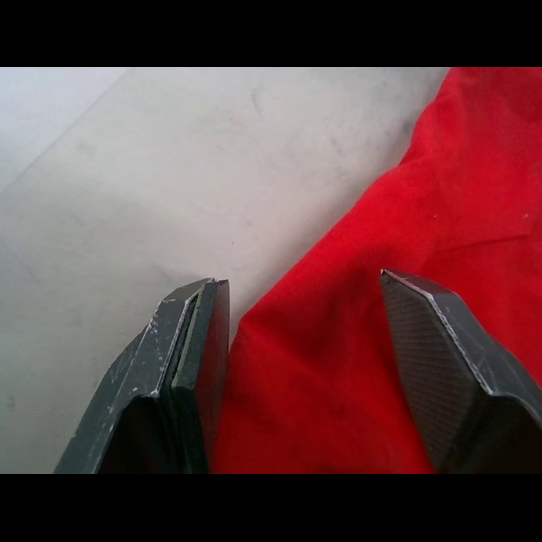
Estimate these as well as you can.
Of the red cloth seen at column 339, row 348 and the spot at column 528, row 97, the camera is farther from the spot at column 528, row 97.
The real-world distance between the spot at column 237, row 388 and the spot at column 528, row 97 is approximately 16.4 centimeters.
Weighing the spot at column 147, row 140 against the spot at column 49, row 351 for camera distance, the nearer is the spot at column 49, row 351.
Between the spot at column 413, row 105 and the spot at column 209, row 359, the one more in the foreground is the spot at column 209, row 359.
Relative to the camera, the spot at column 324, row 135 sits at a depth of 13.6 centimeters.
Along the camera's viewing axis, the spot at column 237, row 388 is 8.2 centimeters out.
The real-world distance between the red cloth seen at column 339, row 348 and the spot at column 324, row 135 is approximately 8.6 centimeters.
